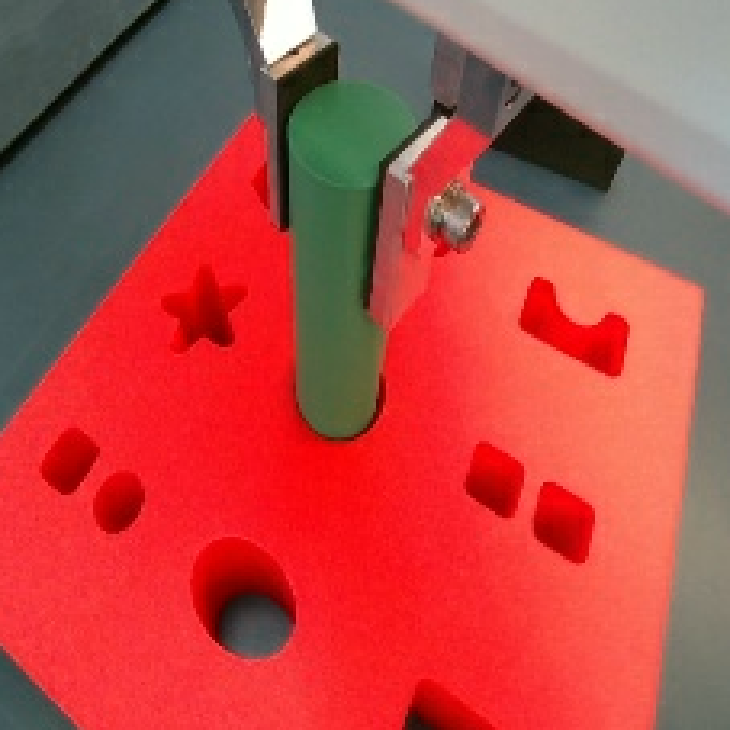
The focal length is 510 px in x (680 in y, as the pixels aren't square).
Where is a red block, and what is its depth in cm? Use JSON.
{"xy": [512, 590], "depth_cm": 16.2}
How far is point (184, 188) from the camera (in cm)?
32.2
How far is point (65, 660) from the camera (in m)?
0.156
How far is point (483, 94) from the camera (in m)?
0.097
